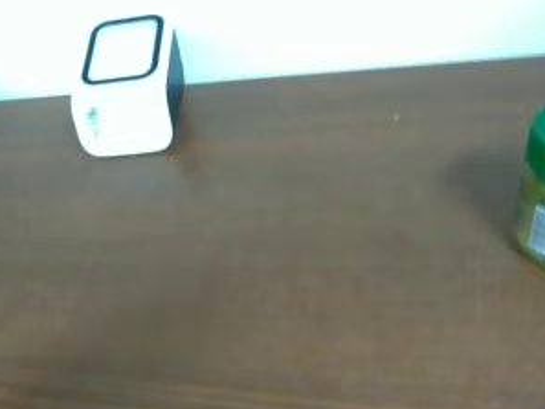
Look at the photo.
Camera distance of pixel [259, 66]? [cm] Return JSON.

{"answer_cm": 63.3}

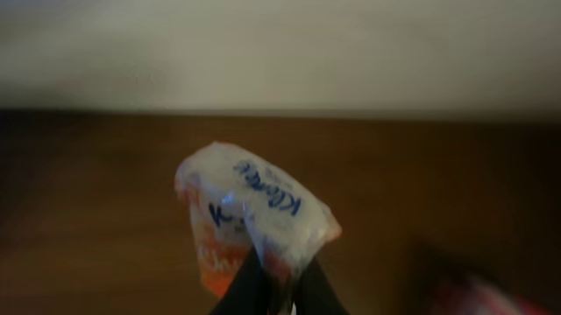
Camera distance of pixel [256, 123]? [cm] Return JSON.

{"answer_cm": 30.6}

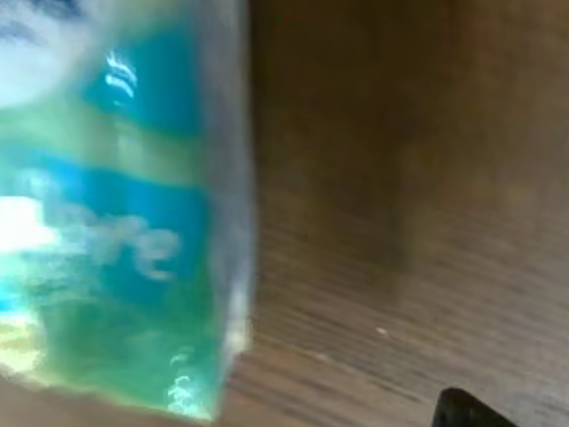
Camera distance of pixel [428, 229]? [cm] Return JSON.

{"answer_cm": 10.5}

